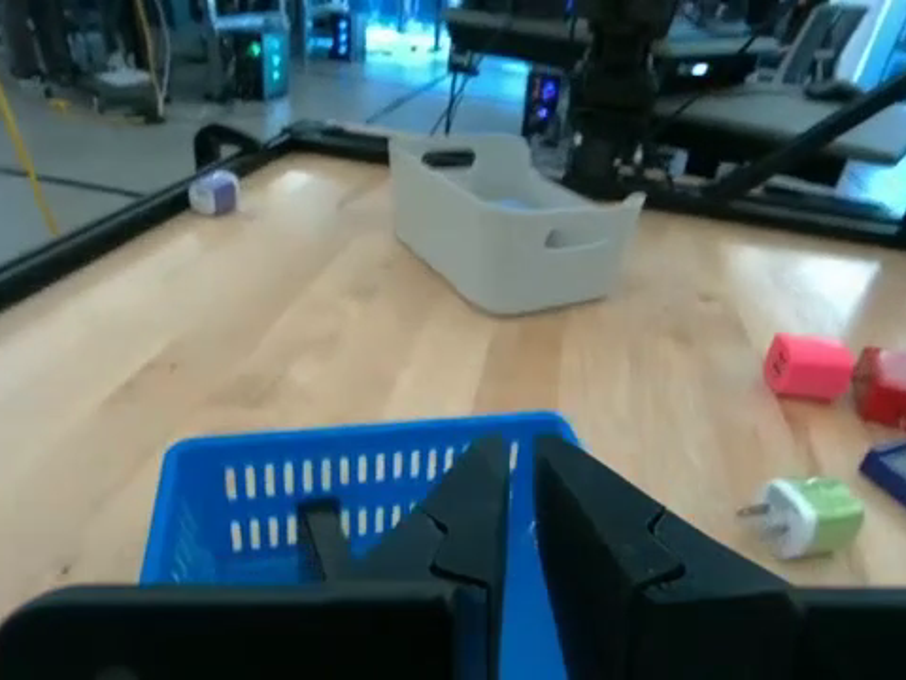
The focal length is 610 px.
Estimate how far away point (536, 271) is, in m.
0.432
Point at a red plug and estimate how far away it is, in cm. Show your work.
Position in the image: (806, 365)
Opposite edges: (804, 397), (812, 337)
Size in the image = √((812 - 804)² + (397 - 337)²) = 61 px
Real size ≈ 3.9 cm
Distance = focal length × real size / size in the image = 610 × 3.9 / 61 = 39.0 cm
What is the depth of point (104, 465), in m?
0.285
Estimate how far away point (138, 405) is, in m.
0.323
